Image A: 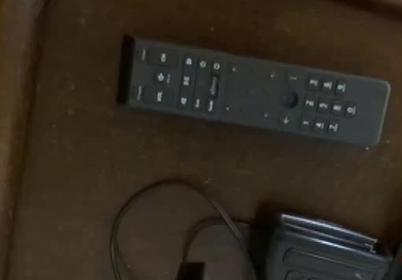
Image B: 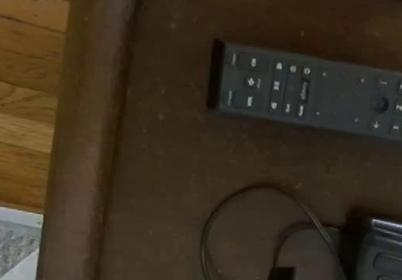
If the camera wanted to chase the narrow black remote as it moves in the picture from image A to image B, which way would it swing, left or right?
Right
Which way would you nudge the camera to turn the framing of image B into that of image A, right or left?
Right
